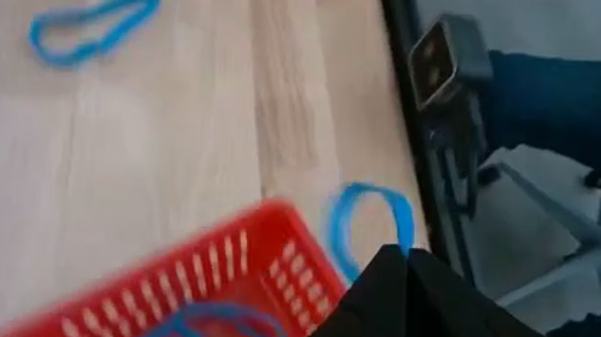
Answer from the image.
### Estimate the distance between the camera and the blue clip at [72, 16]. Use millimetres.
266

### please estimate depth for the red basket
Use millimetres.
235

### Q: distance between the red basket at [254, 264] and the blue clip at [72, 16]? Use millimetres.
180

